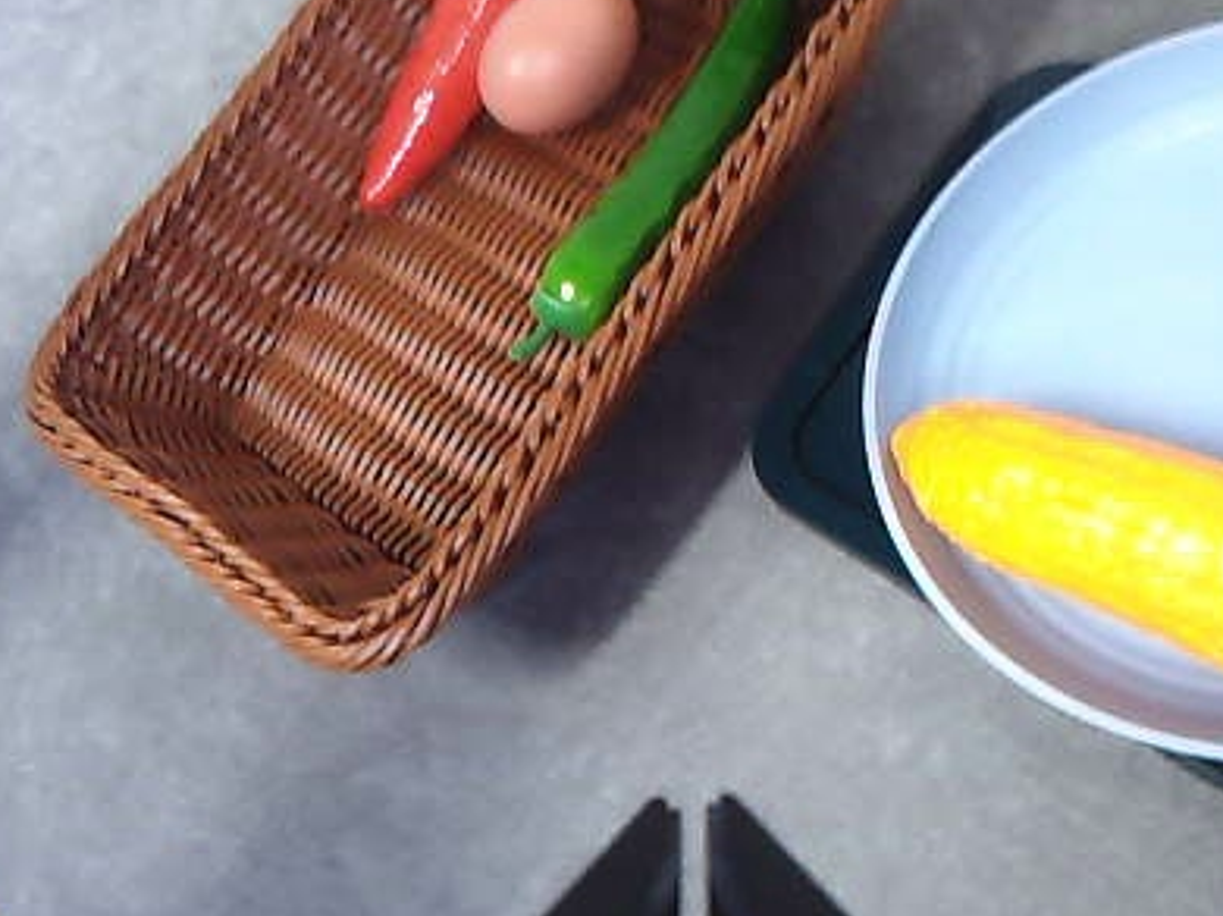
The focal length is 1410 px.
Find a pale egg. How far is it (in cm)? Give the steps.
Location: (559, 45)
Endpoints: (511, 5), (605, 98)
Size in the image = sqrt((605 - 511)^2 + (98 - 5)^2) = 132 px
Physical size: about 4.2 cm
Depth = focal length * physical size / size in the image = 1410 * 4.2 / 132 = 44.9 cm
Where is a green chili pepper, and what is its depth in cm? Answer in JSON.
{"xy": [609, 243], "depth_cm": 41.7}
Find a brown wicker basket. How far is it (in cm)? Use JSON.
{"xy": [274, 374], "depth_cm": 49.5}
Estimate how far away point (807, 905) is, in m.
0.10
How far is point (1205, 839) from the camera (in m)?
0.34
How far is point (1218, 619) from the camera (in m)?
0.32
